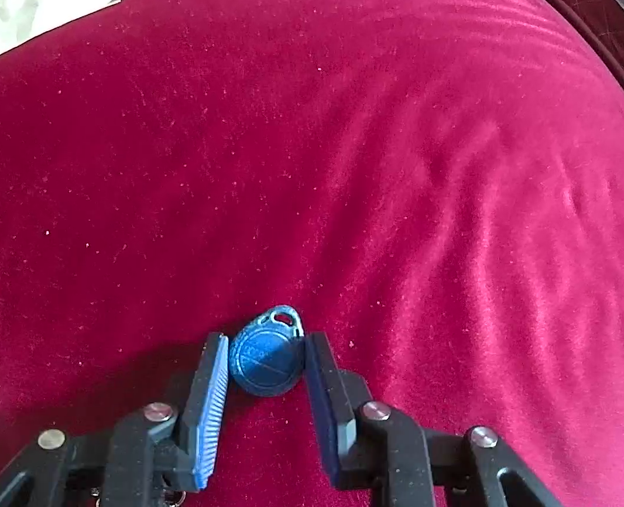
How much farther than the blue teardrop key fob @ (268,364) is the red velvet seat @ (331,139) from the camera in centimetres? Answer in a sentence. It's 4.8 cm deeper.
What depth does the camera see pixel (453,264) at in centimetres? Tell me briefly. 15.6 cm.
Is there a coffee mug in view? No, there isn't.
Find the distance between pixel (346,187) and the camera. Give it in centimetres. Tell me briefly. Depth: 16.1 cm.
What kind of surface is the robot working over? It is working over a soft, deep pinkish-red fabric surface that looks like velvet.
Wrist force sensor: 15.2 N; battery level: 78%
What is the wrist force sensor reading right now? The wrist force sensor reads 15.2 N.
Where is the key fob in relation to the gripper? The key fob is between the gripper's two fingers.
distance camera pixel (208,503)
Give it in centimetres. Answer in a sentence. The camera is 11.3 cm from pixel (208,503).
